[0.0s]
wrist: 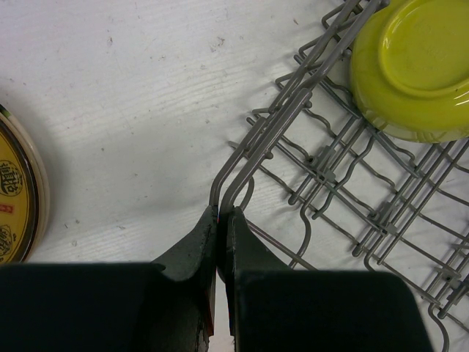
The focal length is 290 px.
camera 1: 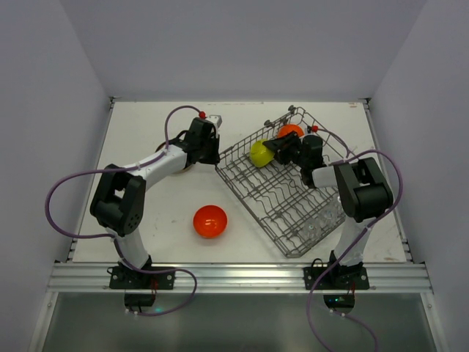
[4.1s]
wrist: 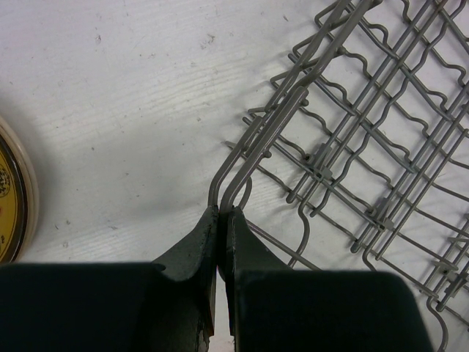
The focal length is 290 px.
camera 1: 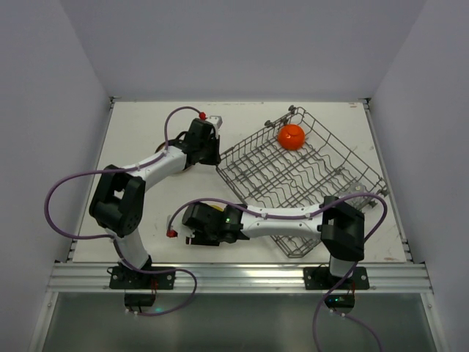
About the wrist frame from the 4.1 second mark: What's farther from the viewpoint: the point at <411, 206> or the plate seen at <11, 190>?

My answer is the point at <411, 206>.

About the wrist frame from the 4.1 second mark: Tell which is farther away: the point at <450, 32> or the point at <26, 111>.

the point at <450, 32>

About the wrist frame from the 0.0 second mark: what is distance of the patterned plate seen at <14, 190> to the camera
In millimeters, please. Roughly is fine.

Depth: 172 millimeters.

